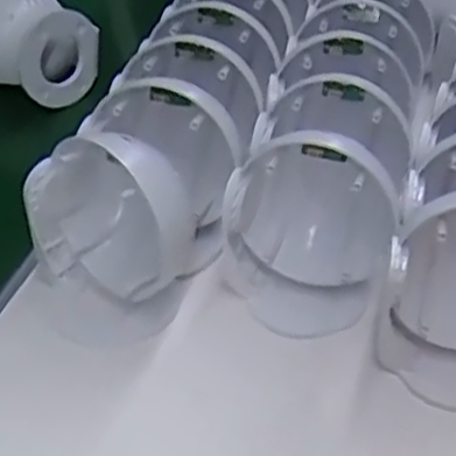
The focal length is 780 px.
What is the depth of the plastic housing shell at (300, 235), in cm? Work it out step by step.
Edge pixels: (324, 134), (323, 335)
True span ≈ 13.3 cm
Span in the image = √((324 − 323)² + (335 − 134)²) = 201 px
Depth = focal length × true span ÷ span in the image = 780 × 13.3 ÷ 201 = 51.6 cm
